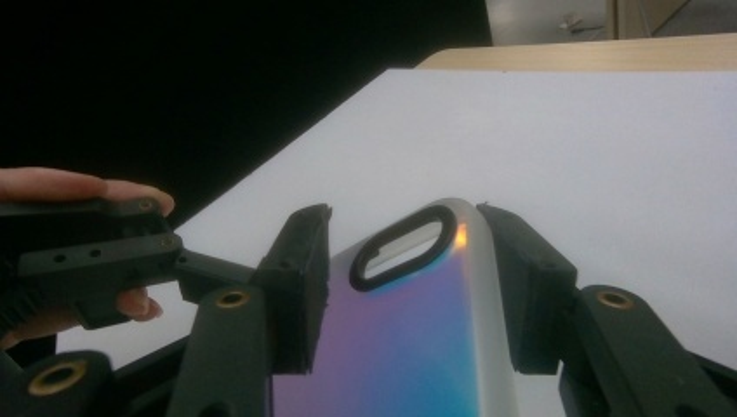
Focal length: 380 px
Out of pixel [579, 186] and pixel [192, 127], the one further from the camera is pixel [192, 127].
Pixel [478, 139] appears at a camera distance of 32 cm.
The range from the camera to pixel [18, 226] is 13 cm.
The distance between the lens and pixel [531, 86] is 35 cm.
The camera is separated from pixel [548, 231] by 22 cm.
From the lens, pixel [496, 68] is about 44 cm away.
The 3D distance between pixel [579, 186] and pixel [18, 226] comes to 28 cm.
